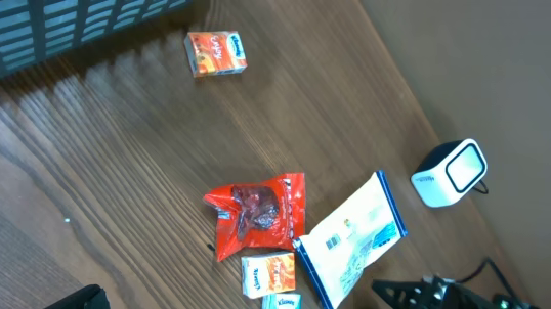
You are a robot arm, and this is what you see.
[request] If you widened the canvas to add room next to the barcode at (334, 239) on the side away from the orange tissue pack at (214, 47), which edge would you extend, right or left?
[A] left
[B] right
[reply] [B]
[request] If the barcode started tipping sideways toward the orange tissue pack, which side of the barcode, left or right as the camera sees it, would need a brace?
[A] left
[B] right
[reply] [A]
